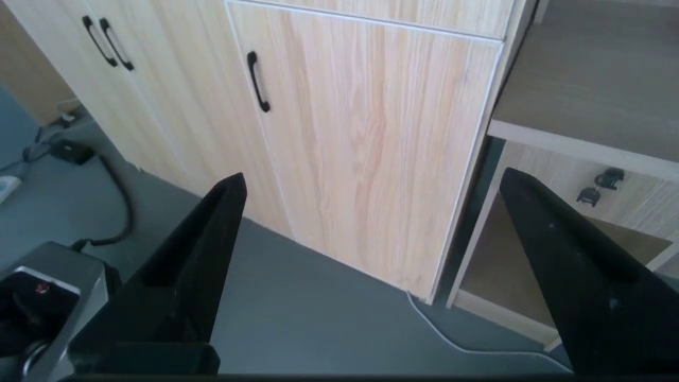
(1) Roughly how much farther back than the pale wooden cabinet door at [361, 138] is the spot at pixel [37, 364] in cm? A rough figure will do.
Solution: 23 centimetres
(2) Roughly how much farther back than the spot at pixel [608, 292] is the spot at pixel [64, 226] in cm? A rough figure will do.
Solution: 111 centimetres
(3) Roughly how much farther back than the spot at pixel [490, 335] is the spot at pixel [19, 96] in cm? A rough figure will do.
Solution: 45 centimetres
